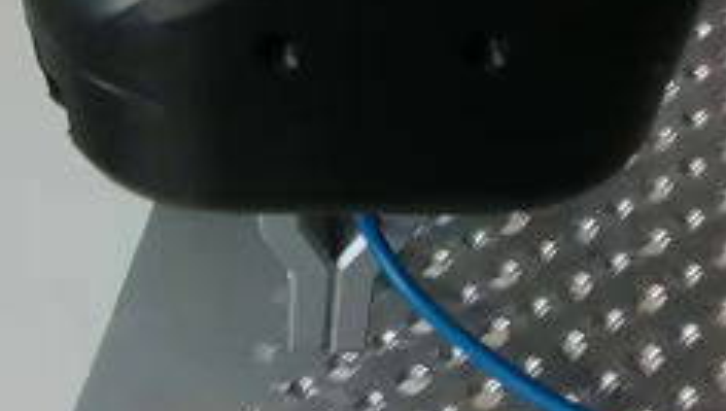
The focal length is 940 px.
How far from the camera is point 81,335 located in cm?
27.7

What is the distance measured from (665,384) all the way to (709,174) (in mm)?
75

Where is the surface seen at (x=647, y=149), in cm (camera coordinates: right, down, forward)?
(8.8, -1.7, 31.0)

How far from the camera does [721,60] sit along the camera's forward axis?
336 millimetres

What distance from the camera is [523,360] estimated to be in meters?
0.267

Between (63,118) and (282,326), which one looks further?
(63,118)

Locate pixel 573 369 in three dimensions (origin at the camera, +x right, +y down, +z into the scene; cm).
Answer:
(5.8, 4.6, 26.5)

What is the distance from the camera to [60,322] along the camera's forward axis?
28.0 cm

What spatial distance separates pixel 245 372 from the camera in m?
0.266

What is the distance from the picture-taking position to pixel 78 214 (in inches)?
11.90

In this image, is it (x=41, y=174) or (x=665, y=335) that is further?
(x=41, y=174)

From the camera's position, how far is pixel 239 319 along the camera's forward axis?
27.6 cm

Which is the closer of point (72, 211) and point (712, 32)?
point (72, 211)

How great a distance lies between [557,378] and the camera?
0.263 meters

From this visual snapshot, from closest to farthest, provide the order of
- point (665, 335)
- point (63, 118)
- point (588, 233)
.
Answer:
point (665, 335), point (588, 233), point (63, 118)

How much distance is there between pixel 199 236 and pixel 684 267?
0.145m

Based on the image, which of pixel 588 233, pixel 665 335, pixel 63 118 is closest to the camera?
pixel 665 335

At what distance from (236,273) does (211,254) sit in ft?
0.035

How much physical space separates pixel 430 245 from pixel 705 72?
11.4 centimetres

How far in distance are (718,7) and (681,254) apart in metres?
0.105

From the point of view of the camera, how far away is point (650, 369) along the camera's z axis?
0.269 m

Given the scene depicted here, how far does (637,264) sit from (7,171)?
20.5 cm

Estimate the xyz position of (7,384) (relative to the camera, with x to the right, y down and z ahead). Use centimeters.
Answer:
(-10.6, 5.3, 26.8)
